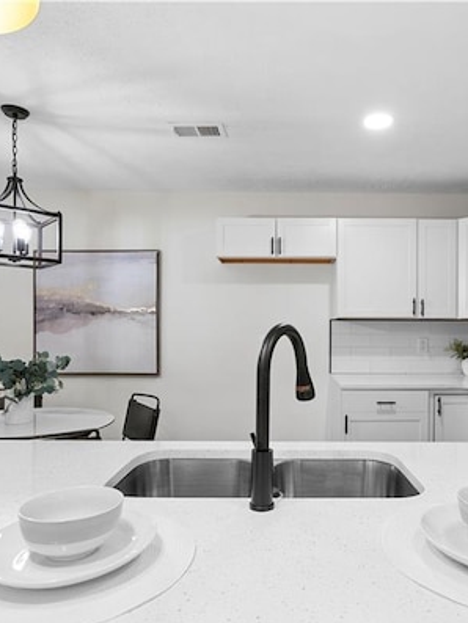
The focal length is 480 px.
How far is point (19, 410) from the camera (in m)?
2.770
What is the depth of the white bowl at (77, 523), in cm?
68.0
